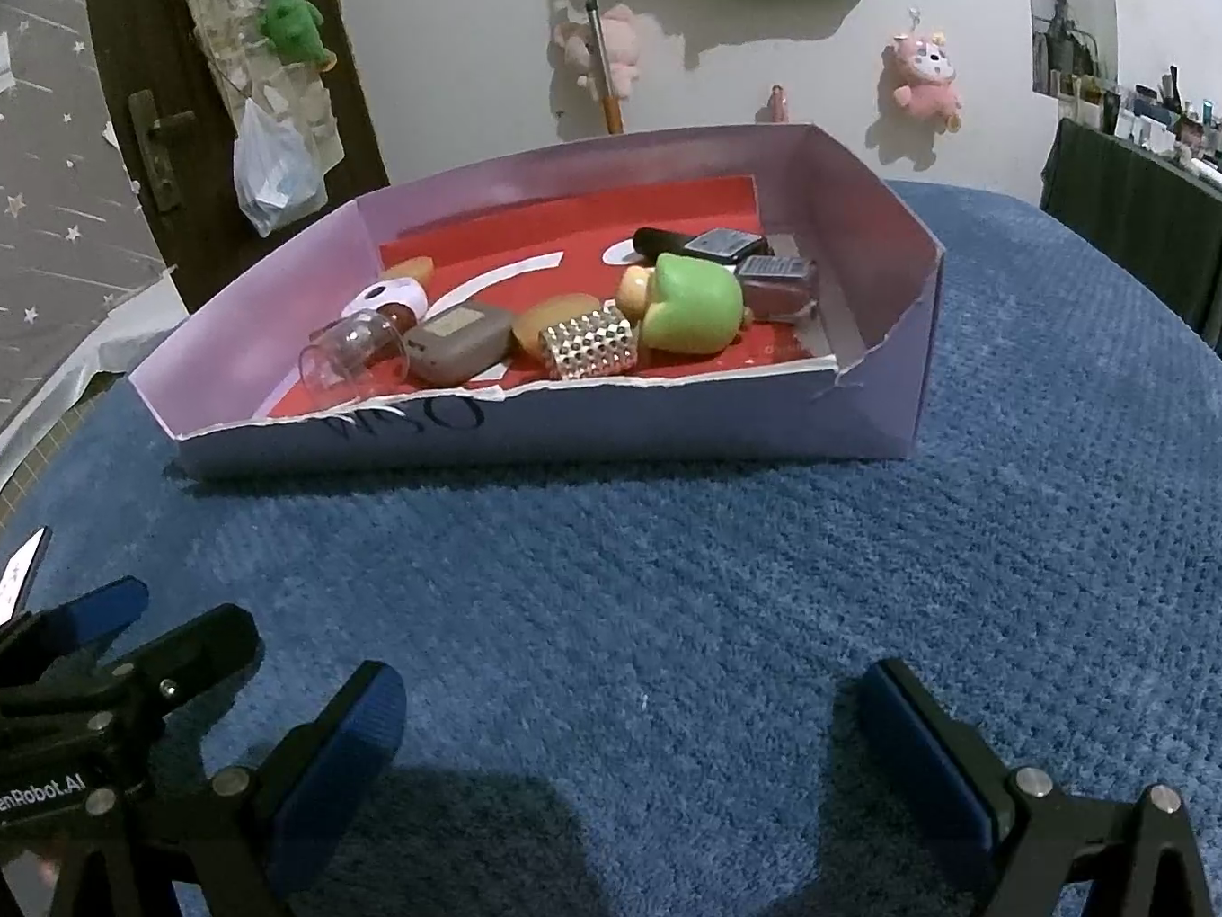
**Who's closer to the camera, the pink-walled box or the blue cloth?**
the blue cloth

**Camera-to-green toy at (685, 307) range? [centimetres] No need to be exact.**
18 cm

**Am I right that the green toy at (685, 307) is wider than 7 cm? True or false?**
false

